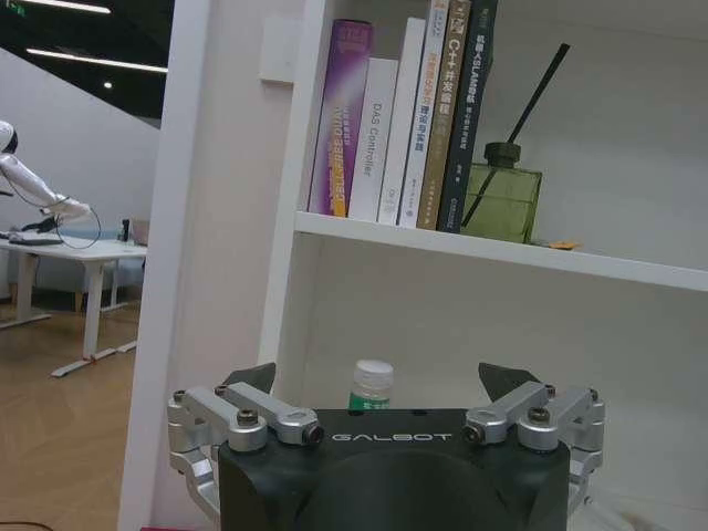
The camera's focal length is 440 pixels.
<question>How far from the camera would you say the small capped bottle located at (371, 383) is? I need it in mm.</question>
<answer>Looks like 431 millimeters.</answer>
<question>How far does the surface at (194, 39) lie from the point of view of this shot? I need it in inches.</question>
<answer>Looks like 24.6 inches.</answer>
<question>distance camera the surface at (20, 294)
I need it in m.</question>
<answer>Roughly 3.237 meters from the viewpoint.</answer>
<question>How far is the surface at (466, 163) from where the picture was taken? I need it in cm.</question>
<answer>I'd say 44.2 centimeters.</answer>
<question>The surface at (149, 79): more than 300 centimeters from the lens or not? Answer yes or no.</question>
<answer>yes</answer>
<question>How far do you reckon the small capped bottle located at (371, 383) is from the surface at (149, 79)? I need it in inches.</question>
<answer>It comes to 257.9 inches.</answer>
